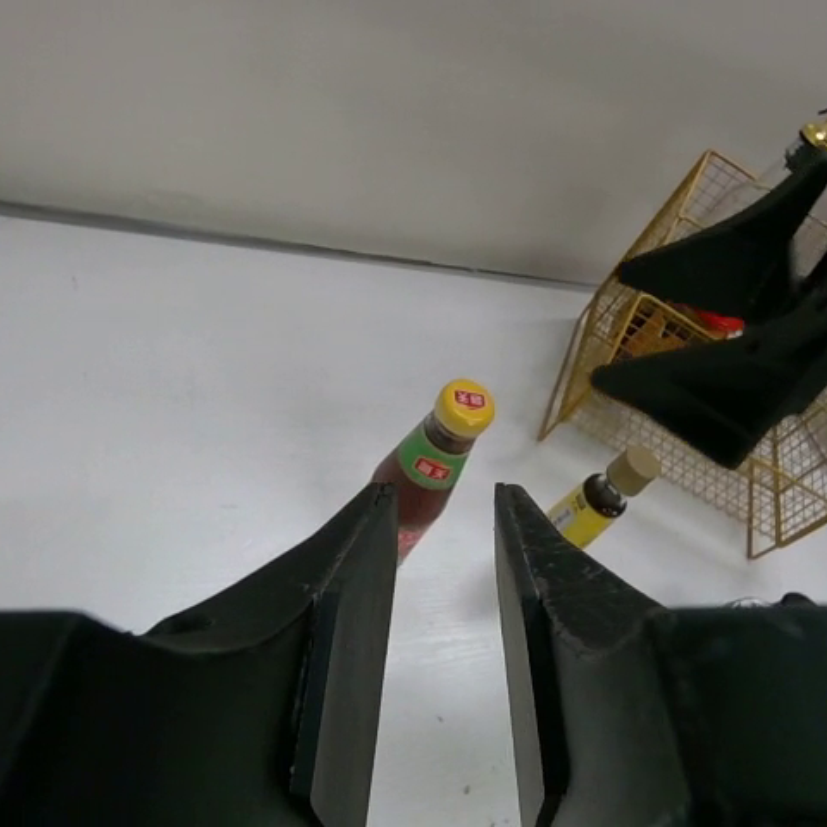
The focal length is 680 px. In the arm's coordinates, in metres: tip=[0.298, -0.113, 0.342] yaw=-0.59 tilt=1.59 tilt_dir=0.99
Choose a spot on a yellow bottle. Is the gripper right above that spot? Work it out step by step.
Yellow bottle: at (595, 503)
Where the gripper would land: (231, 791)
Offset right in the picture ≈ 0.199 m
Offset up in the picture ≈ 0.183 m
Picture right, in the arm's axes = (cos(yaw), sin(yaw)) = (cos(-0.59), sin(-0.59)) = (0.831, -0.556)
Picture up, in the arm's axes = (-sin(yaw), cos(yaw)) = (0.556, 0.831)
Move = offset right × picture right + offset up × picture up = 0.199 × (0.831, -0.556) + 0.183 × (0.556, 0.831) = (0.267, 0.041) m
Target = tip + move = (0.298, -0.113) + (0.267, 0.041) = (0.565, -0.072) m
Distance to move = √(0.267² + 0.041²) = 0.270 m
Lined up (within 0.02 m)? 0.270 ≥ 0.02, so no
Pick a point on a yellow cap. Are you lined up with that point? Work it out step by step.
Yellow cap: at (464, 404)
Where the gripper would land: (231, 791)
Offset right in the picture ≈ 0.062 m
Offset up in the picture ≈ 0.162 m
Picture right, in the arm's axes = (cos(yaw), sin(yaw)) = (cos(-0.59), sin(-0.59)) = (0.831, -0.556)
Picture up, in the arm's axes = (-sin(yaw), cos(yaw)) = (0.556, 0.831)
Move = offset right × picture right + offset up × picture up = 0.062 × (0.831, -0.556) + 0.162 × (0.556, 0.831) = (0.142, 0.100) m
Target = tip + move = (0.298, -0.113) + (0.142, 0.100) = (0.440, -0.013) m
Distance to move = √(0.142² + 0.100²) = 0.174 m
Lined up (within 0.02 m)? 0.174 ≥ 0.02, so no
